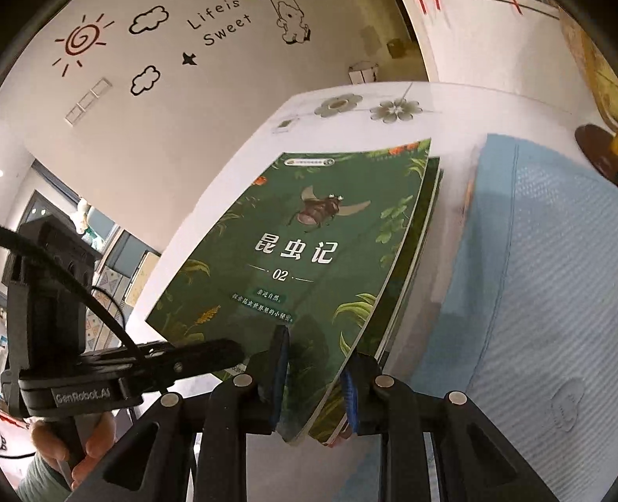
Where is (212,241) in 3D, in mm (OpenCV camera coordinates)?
(-82, -9, 196)

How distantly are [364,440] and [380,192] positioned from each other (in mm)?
166

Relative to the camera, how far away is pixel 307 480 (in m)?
0.11

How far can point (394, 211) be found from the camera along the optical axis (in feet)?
0.49

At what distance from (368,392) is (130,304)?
1.35m

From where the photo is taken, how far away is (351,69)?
1848mm

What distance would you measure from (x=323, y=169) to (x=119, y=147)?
1.12m

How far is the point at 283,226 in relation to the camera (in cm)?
18.3

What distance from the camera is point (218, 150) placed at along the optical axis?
3.921 feet

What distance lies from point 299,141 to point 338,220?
232 mm

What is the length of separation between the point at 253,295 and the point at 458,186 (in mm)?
189

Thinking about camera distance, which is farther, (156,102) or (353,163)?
(156,102)

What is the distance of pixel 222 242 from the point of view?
0.19 m

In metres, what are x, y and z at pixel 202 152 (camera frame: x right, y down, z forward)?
(-0.559, -0.528, 1.125)

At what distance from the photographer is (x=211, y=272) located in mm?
174

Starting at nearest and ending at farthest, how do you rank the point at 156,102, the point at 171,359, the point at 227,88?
the point at 171,359 < the point at 156,102 < the point at 227,88

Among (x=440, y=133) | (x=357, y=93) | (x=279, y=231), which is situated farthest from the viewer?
(x=357, y=93)

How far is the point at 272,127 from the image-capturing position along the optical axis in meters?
0.43

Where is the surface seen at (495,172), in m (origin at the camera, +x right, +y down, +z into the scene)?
(0.168, -0.076, 0.165)

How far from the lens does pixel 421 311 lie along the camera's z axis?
0.14m

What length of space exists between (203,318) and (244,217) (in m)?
0.10

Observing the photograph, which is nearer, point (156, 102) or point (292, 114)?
point (292, 114)
